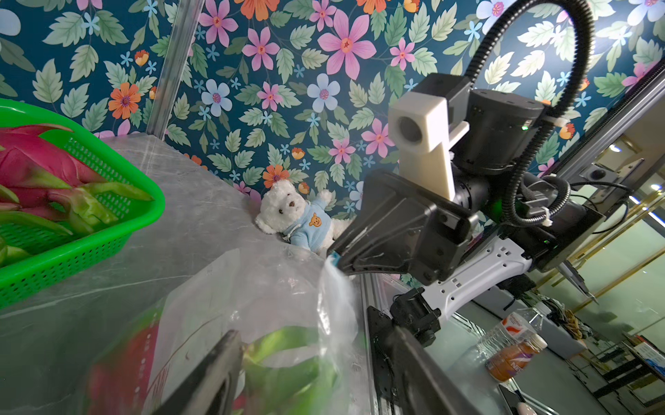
my fingertips and the green basket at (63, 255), less than 0.71 metres apart? Reply YES or NO. YES
